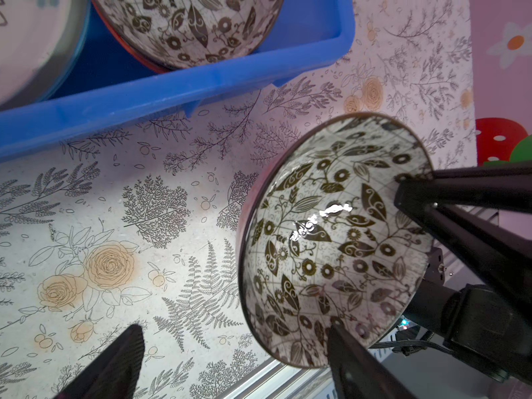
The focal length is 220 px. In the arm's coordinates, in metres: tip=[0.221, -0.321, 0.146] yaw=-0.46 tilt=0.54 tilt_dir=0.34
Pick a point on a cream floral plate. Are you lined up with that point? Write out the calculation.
Cream floral plate: at (333, 258)
Where the gripper would land: (180, 252)
Gap right in the image ≈ 0.090 m
Gap up in the image ≈ 0.012 m, after correcting for the viewing angle (in raw pixels, the point is below the landing spot)
Image right, in the arm's axes = (cos(yaw), sin(yaw)) = (cos(-0.46), sin(-0.46)) = (0.896, -0.444)
Image up, in the arm's axes = (-sin(yaw), cos(yaw)) = (0.444, 0.896)
Move = gap right · image right + gap up · image up = 0.090 · (0.896, -0.444) + 0.012 · (0.444, 0.896) = (0.086, -0.029) m
Target = tip + move = (0.221, -0.321) + (0.086, -0.029) = (0.307, -0.350) m
Length of the move = √(0.086² + (-0.029)²) = 0.091 m
Lined up (within 0.02 m)? 0.091 ≥ 0.02, so no
